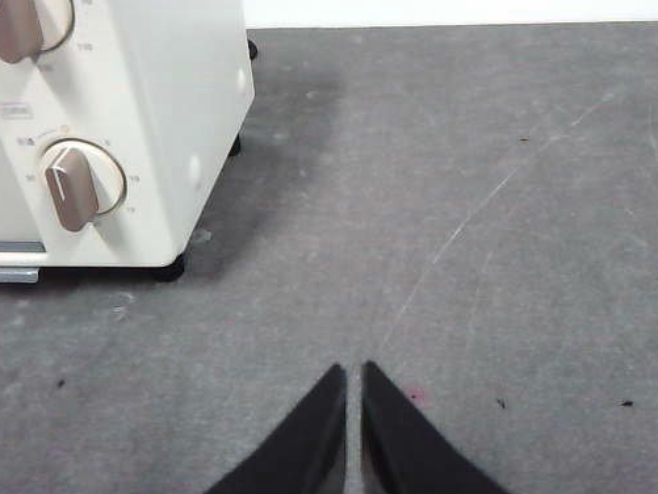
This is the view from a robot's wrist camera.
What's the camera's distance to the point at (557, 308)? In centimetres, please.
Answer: about 29.3 centimetres
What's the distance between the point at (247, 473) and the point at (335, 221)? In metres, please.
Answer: about 0.290 metres
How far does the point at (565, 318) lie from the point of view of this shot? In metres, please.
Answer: about 0.287 metres
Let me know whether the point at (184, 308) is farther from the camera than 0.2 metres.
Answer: yes
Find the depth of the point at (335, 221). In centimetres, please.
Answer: about 36.6 centimetres
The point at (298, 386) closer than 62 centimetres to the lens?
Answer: yes
